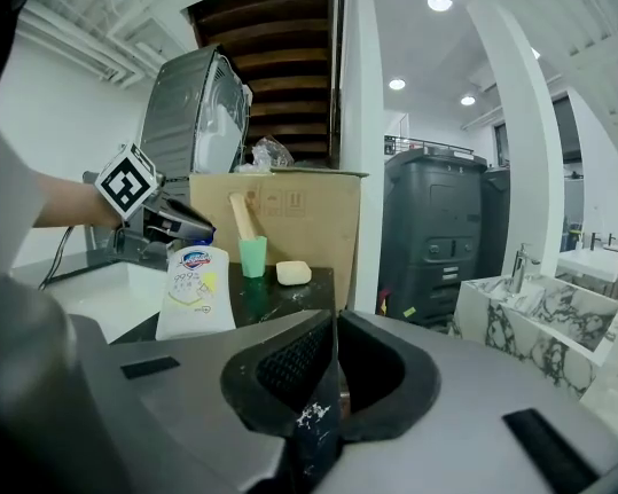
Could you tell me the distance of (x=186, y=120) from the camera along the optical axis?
688 millimetres

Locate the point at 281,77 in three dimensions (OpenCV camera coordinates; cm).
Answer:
(-34.4, -170.0, 129.4)

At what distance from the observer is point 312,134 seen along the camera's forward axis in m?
1.857

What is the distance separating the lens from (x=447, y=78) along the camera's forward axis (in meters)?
2.205

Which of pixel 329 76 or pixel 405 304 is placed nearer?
pixel 405 304

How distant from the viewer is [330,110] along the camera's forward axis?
1.535 m

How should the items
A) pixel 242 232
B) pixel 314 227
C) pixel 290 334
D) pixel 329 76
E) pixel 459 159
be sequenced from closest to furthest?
1. pixel 290 334
2. pixel 242 232
3. pixel 314 227
4. pixel 459 159
5. pixel 329 76

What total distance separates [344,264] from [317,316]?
0.412 m

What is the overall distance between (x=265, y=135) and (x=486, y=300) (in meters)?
2.433

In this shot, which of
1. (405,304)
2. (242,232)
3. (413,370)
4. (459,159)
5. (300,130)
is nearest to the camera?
(413,370)

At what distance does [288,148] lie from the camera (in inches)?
81.84

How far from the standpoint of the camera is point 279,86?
4.356 ft

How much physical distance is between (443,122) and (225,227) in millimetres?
5522

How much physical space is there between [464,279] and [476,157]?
2.127ft

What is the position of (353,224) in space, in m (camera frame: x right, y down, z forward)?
(0.120, -0.061, 0.455)

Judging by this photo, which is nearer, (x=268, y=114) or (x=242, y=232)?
(x=242, y=232)

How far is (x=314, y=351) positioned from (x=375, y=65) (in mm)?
974

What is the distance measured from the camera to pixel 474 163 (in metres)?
0.566

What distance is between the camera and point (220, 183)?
452 mm

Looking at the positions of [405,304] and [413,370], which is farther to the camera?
[405,304]

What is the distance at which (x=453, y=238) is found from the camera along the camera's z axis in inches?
27.21

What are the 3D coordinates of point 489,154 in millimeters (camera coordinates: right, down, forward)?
(5290, -2637, 3055)

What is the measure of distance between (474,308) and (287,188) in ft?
2.114
